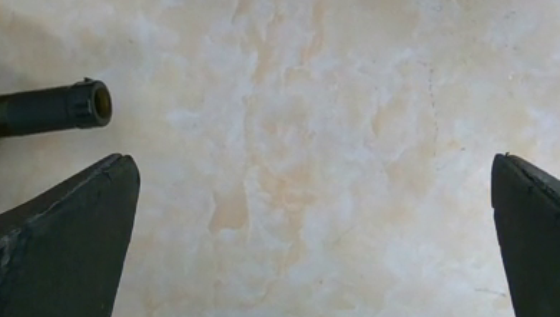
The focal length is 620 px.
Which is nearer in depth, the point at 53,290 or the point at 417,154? The point at 53,290.
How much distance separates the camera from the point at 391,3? Approx. 418 millimetres.
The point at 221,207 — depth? Approx. 454 millimetres.
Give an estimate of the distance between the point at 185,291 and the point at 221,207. Approx. 67 millimetres.
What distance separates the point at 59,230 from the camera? Approx. 108 millimetres.
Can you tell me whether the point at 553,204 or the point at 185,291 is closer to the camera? The point at 553,204.
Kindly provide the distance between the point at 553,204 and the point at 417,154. Approx. 314 millimetres.
